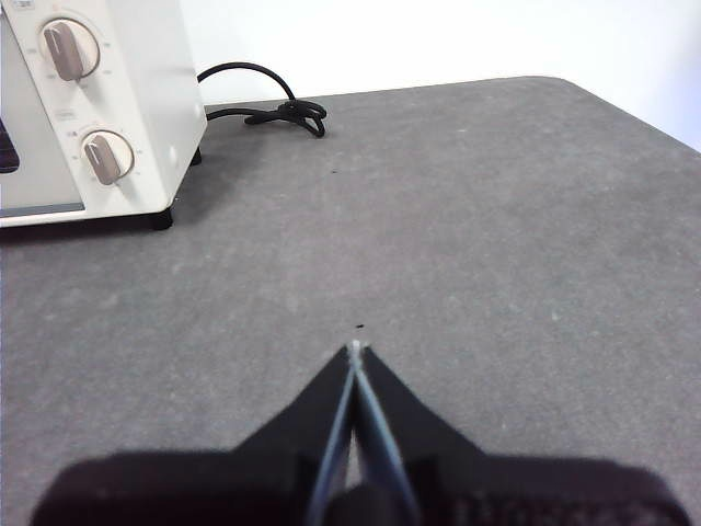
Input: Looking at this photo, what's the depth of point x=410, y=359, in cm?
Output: Estimated at 29.2 cm.
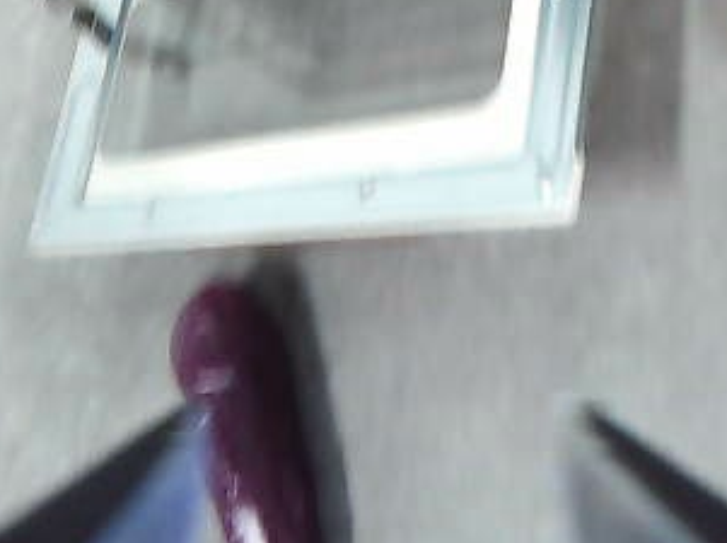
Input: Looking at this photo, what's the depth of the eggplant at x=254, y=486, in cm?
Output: Estimated at 42.8 cm.
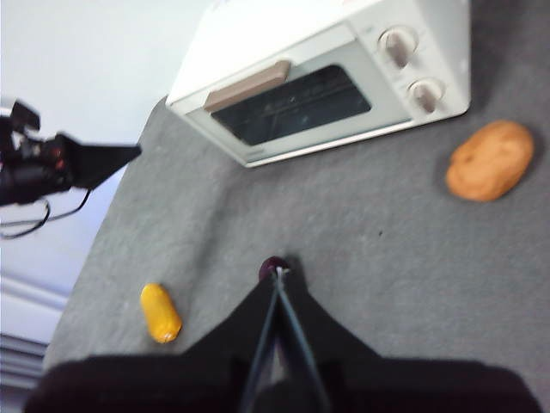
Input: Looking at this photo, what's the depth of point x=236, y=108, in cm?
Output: Estimated at 54.8 cm.
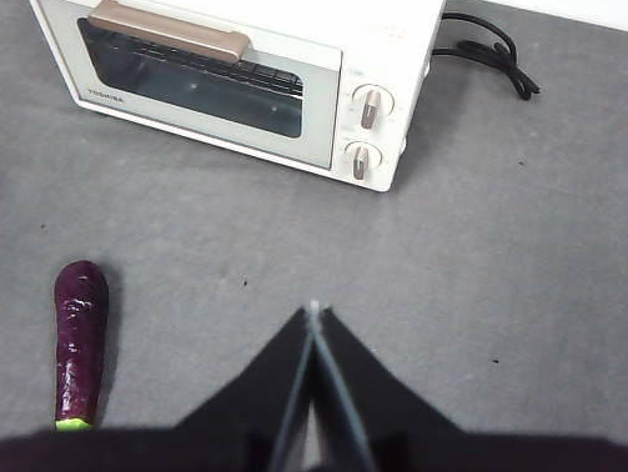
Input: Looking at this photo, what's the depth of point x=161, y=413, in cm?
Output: Estimated at 49.2 cm.
